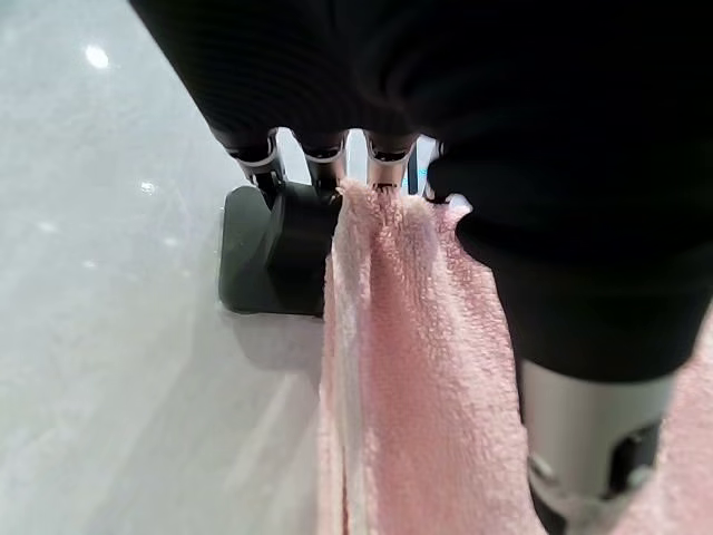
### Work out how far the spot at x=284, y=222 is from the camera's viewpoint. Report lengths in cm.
approx. 16.5 cm

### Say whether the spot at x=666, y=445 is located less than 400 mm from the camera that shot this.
yes

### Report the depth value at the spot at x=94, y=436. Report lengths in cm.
approx. 16.3 cm

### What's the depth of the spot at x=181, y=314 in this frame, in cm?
approx. 18.7 cm

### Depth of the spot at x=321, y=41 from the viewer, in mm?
approx. 62 mm

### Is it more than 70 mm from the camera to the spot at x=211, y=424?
yes

